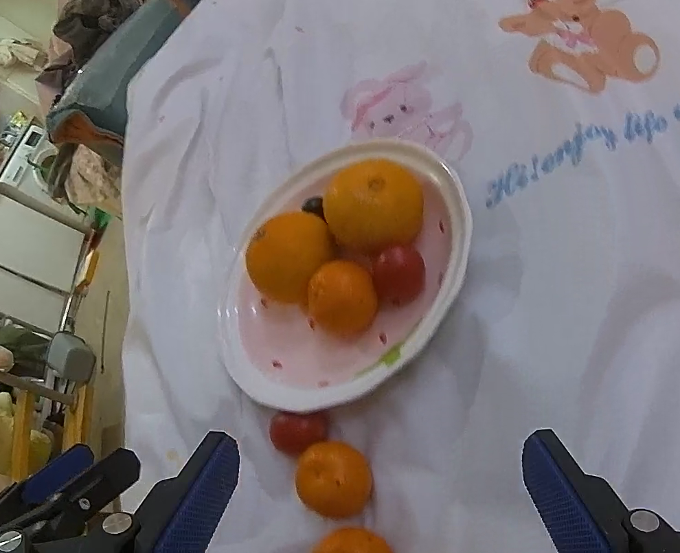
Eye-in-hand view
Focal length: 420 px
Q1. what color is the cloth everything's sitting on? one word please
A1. white

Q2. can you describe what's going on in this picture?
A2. a plate holding orange citrus fruits and a small red fruit sits on a wrinkled cloth printed with cartoon animals and some blue writing. more fruit lies just below the plate, and the dark jaws of a gripper poke in at the bottom. off to the left there's a cluttered room.

Q3. If I'm looking through this camera, how far away is the wrinkled white sheet seen at (671, 313)? I need it in cm. Number only.
A3. 15.4

Q4. Please report the distance between the lens and the smaller orange seen at (341, 297). I need it in cm. Number only.
A4. 24.1

Q5. Which one is closer up, the point at (672, 388) or the plate seen at (286, 372)?
A5. point at (672, 388)

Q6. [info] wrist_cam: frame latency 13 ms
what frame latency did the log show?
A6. the log shows a frame latency of 13 ms.

